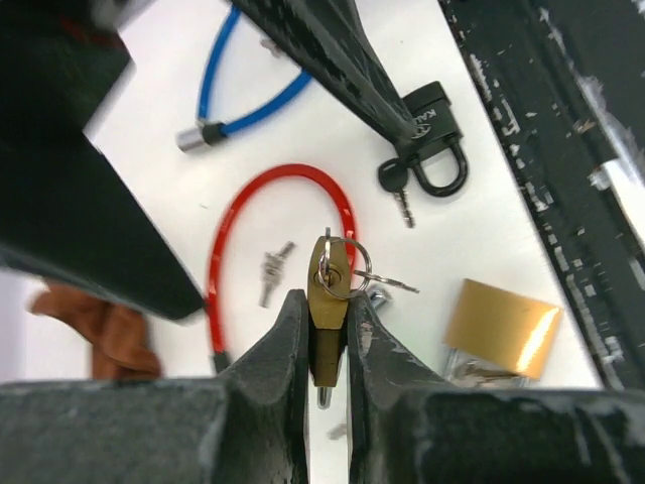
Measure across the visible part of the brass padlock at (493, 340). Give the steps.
Physical span ≈ 6.7 cm
Endpoints: (447, 327), (546, 357)
Span in the image = √((546 − 447)² + (357 − 327)²) = 103 px
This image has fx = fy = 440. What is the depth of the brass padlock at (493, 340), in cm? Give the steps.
Distance = focal length × physical span / span in the image = 440 × 6.7 / 103 = 28.6 cm
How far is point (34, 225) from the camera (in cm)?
12.2
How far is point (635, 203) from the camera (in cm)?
28.1
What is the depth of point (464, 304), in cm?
31.3
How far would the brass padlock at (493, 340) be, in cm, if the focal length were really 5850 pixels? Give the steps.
Distance = focal length × physical span / span in the image = 5850 × 6.7 / 103 = 380.5 cm
